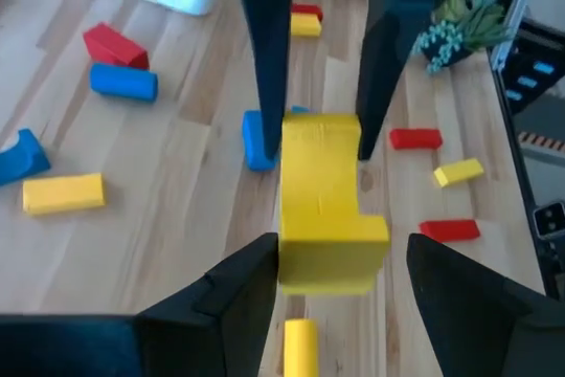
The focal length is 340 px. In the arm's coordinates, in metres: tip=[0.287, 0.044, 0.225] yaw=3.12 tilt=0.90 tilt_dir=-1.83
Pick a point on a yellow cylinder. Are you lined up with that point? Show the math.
Yellow cylinder: at (300, 331)
Going straight down, the gripper lands at: (349, 250)
Offset right in the picture ≈ 0.035 m (as if seen from straight overhead; perspective puts the point's pixel left of the landing spot)
Offset up in the picture ≈ 0.003 m
Picture right, in the arm's axes = (cos(yaw), sin(yaw)) = (cos(3.12), sin(3.12)) = (-1.000, 0.022)
Picture up, in the arm's axes = (-sin(yaw), cos(yaw)) = (-0.022, -1.000)
Move = offset right × picture right + offset up × picture up = 0.035 × (-1.000, 0.022) + 0.003 × (-0.022, -1.000) = (-0.035, -0.002) m
New position = tip + move = (0.287, 0.044) + (-0.035, -0.002) = (0.252, 0.042) m
Length of the move = √((-0.035)² + (-0.002)²) = 0.035 m
Lined up (within 0.02 m)? 0.035 ≥ 0.02, so no
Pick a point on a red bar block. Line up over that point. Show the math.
Red bar block: at (407, 137)
Going straight down, the gripper lands at: (349, 250)
Offset right in the picture ≈ 0.181 m
Offset up in the picture ≈ 0.258 m
Picture right, in the arm's axes = (cos(yaw), sin(yaw)) = (cos(3.12), sin(3.12)) = (-1.000, 0.022)
Picture up, in the arm's axes = (-sin(yaw), cos(yaw)) = (-0.022, -1.000)
Move = offset right × picture right + offset up × picture up = 0.181 × (-1.000, 0.022) + 0.258 × (-0.022, -1.000) = (-0.187, -0.254) m
New position = tip + move = (0.287, 0.044) + (-0.187, -0.254) = (0.100, -0.210) m
Length of the move = √((-0.187)² + (-0.254)²) = 0.315 m
Lined up before moving (within 0.02 m)? 0.315 ≥ 0.02, so no
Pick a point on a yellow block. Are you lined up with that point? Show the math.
Yellow block: at (59, 194)
Going straight down, the gripper lands at: (349, 250)
Offset right in the picture ≈ -0.192 m
Offset up in the picture ≈ 0.111 m
Picture right, in the arm's axes = (cos(yaw), sin(yaw)) = (cos(3.12), sin(3.12)) = (-1.000, 0.022)
Picture up, in the arm's axes = (-sin(yaw), cos(yaw)) = (-0.022, -1.000)
Move = offset right × picture right + offset up × picture up = -0.192 × (-1.000, 0.022) + 0.111 × (-0.022, -1.000) = (0.190, -0.115) m
New position = tip + move = (0.287, 0.044) + (0.190, -0.115) = (0.477, -0.071) m
Length of the move = √(0.190² + (-0.115)²) = 0.222 m
Lined up (within 0.02 m)? 0.222 ≥ 0.02, so no
